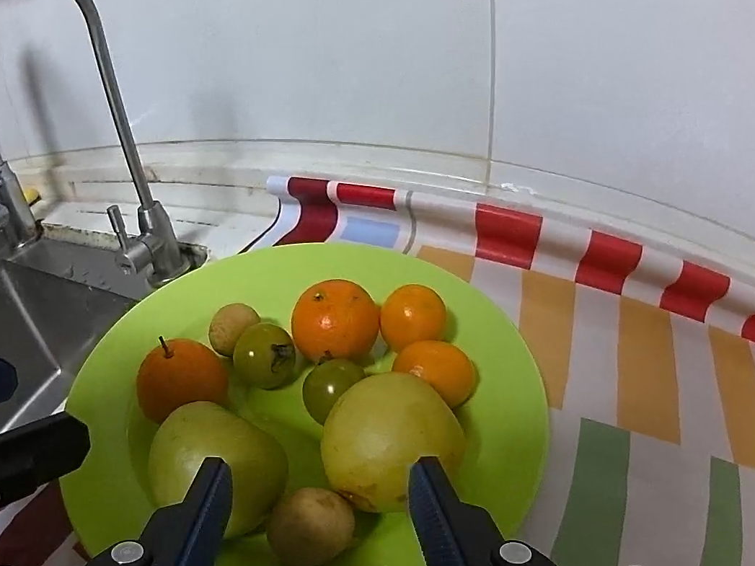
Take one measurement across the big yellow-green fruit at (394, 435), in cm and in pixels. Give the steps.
Actual span ≈ 4.6 cm
Edge pixels: (330, 485), (441, 399)
Apparent span = √((441 - 330)² + (485 - 399)²) = 140 px
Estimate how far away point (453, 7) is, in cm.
19.1
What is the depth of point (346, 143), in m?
0.29
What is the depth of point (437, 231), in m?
0.28
